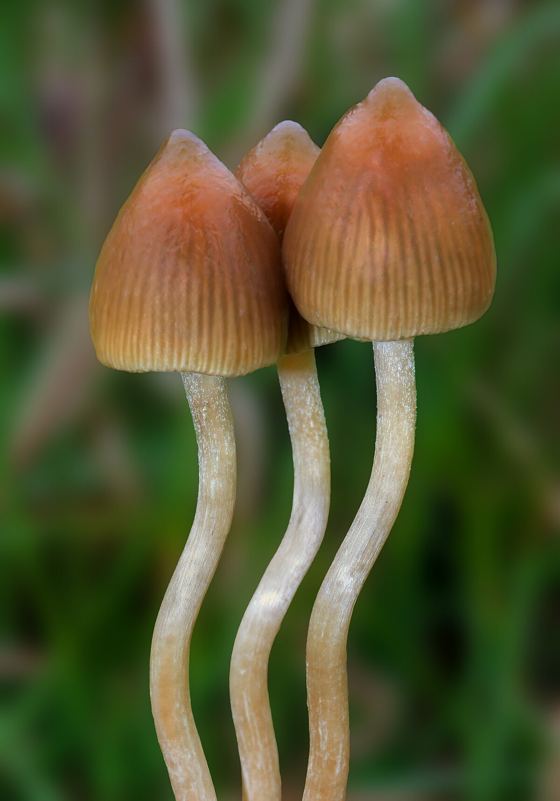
The reddish brown cap at column 389, row 227 is how far from the camera (centimeters)? Number only.
7.5
For this image, determine the depth of the spot at pixel column 473, row 255. (in centimeters) Number only.
7.8
From where this photo was taken, how far away is the spot at pixel column 420, row 243 (centimeters)? Number only.
7.6
Find the distance between the spot at pixel column 260, row 300 and the camera. (in centimeters) Number only.
7.8
Estimate depth: the spot at pixel column 262, row 252. (in centimeters) Number only.
7.9
how far is the spot at pixel column 420, row 243 from the reddish brown cap at column 389, row 227 in real life
(in centimeters) Number only.
0.2
